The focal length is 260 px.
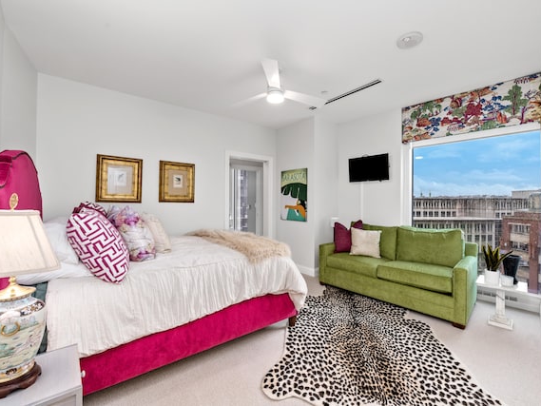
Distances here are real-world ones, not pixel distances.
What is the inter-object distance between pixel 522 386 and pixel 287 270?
1.81 m

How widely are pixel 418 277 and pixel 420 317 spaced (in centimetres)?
43

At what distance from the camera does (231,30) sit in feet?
7.05

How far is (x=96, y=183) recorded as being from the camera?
3.21m

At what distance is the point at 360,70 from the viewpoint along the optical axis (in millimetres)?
2721

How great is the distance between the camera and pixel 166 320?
6.06 ft

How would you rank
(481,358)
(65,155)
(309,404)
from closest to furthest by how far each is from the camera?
(309,404)
(481,358)
(65,155)

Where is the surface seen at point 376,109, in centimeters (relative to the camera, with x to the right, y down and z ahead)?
(159, -139, 387)

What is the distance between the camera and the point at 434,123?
3.44 metres

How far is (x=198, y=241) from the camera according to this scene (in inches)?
119

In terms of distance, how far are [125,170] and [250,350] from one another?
2628mm

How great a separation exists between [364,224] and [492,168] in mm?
1713

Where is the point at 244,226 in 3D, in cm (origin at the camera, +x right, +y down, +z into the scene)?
(-58, 55, 609)

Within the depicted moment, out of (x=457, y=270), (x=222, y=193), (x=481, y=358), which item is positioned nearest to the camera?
(x=481, y=358)

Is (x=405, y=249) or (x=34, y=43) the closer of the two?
(x=34, y=43)

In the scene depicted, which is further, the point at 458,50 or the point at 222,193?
the point at 222,193

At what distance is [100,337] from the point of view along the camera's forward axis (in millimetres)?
1579

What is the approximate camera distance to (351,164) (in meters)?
4.36

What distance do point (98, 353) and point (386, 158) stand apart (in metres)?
3.94

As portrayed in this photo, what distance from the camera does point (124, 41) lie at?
90.9 inches

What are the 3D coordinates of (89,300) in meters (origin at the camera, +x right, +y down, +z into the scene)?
(-1.05, 0.57, 1.58)

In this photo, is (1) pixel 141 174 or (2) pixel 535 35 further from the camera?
(1) pixel 141 174

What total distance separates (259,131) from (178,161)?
1576 millimetres
